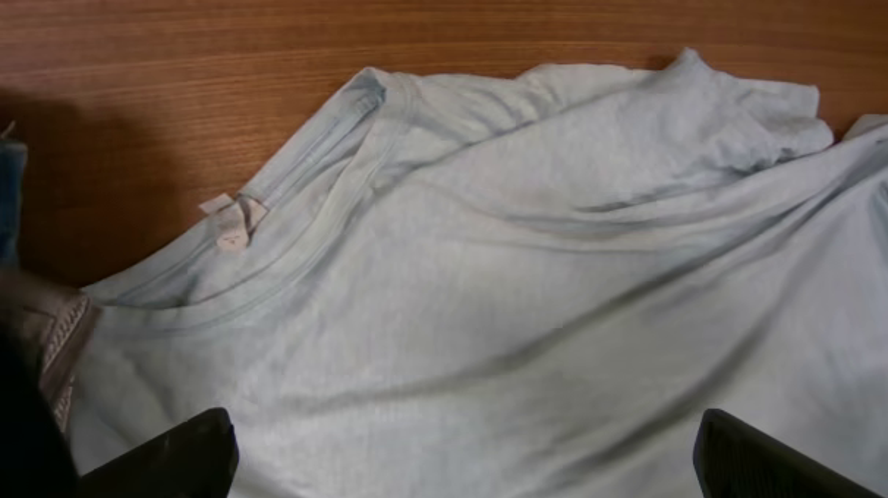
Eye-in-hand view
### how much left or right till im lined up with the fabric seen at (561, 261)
right: 6.0 centimetres

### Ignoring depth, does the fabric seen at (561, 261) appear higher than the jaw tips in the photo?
yes

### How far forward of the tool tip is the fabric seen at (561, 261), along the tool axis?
20.9 centimetres

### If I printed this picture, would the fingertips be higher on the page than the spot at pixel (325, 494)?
yes

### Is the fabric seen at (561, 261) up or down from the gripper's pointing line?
down

